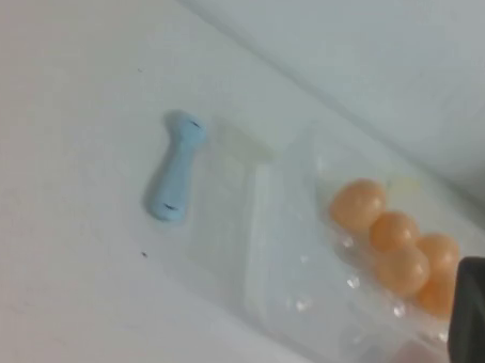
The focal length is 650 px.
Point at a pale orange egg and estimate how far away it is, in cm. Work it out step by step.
Position in the image: (357, 205)
Endpoints: (341, 190), (376, 218)
Size in the image = sqrt((376 - 341)**2 + (218 - 190)**2) = 45 px
Actual size ~ 3.9 cm
Depth = focal length * actual size / size in the image = 650 * 3.9 / 45 = 56.3 cm
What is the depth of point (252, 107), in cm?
59.8
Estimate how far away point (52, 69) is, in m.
0.418
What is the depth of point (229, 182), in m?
0.463
